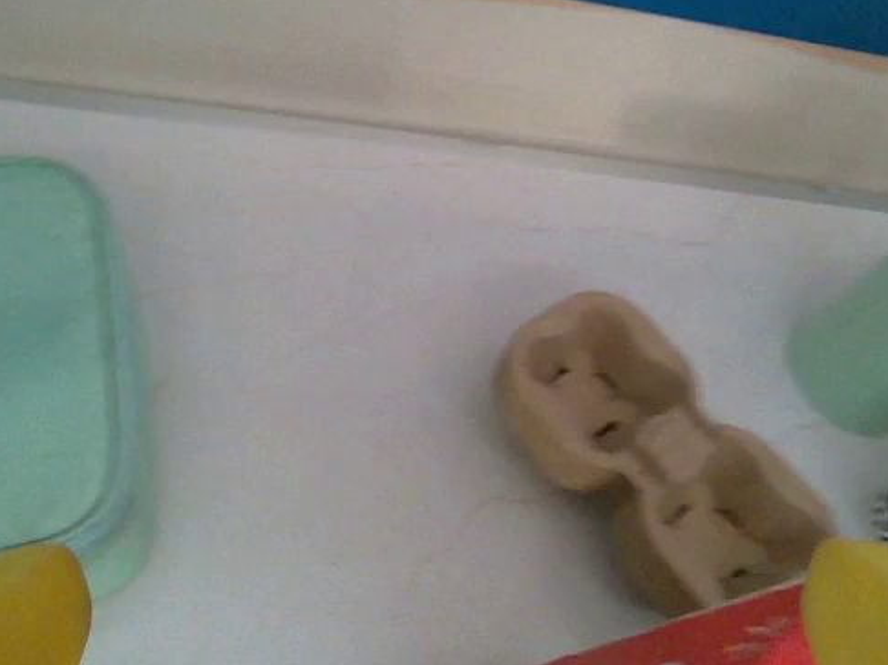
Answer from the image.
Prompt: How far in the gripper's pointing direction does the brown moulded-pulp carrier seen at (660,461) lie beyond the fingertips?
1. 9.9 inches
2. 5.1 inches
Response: 1.

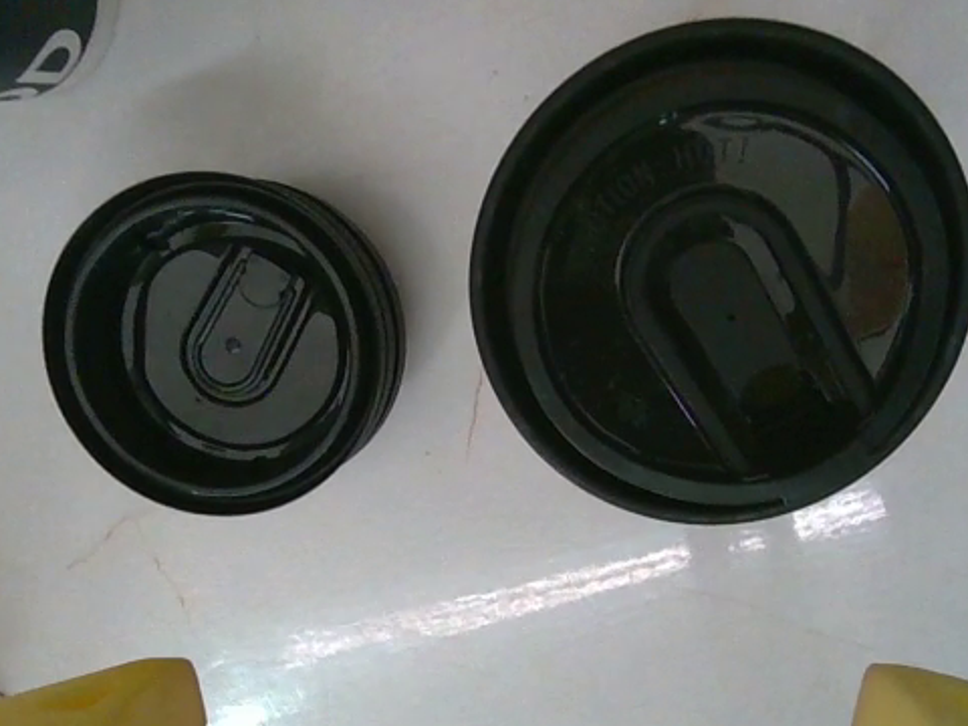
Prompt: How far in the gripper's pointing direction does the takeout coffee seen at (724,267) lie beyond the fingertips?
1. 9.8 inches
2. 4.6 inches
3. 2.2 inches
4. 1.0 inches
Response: 3.

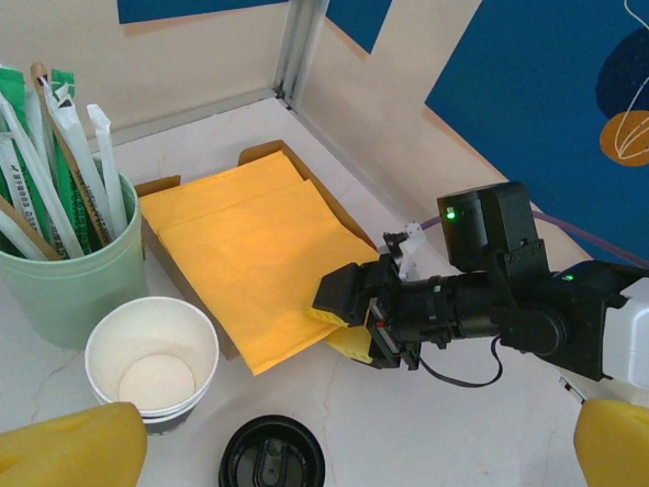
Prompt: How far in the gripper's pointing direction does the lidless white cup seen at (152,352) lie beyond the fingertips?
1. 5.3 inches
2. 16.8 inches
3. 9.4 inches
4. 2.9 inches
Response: 3.

